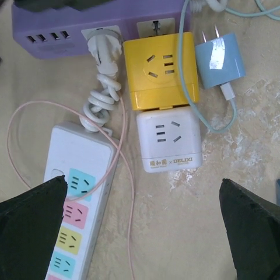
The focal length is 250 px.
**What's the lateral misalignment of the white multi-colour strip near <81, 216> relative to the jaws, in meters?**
Left 0.085 m

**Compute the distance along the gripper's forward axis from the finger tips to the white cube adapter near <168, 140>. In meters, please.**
0.071 m

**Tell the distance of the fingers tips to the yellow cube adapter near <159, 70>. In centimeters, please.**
10.4 cm

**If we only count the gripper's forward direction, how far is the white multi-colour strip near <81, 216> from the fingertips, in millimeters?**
57 mm

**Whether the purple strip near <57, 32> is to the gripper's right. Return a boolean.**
False

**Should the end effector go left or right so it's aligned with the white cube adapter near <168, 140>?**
Right

